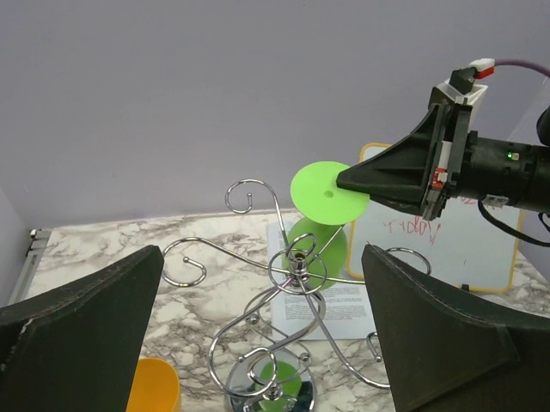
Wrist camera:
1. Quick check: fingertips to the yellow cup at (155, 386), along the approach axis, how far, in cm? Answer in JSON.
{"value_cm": 1.8}
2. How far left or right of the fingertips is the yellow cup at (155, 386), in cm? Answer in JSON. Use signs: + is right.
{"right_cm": -14.7}
